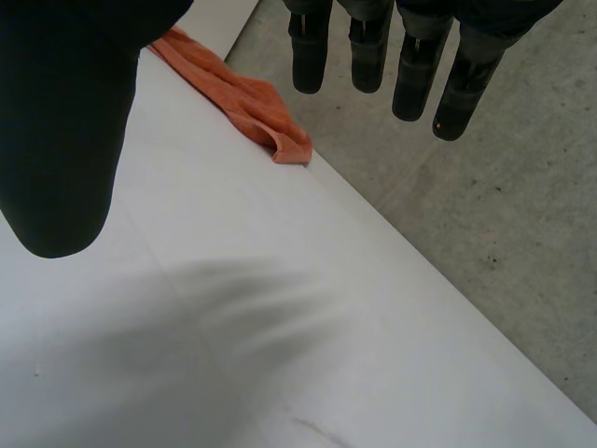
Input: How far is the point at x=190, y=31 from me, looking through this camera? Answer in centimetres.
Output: 84cm
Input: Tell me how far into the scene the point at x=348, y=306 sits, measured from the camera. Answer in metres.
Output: 0.32m
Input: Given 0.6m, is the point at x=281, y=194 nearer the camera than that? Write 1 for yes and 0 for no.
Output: 1
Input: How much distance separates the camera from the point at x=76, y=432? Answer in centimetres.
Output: 13cm
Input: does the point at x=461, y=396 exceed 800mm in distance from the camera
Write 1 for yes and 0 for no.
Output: 0
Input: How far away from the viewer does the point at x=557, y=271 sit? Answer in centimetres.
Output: 56cm
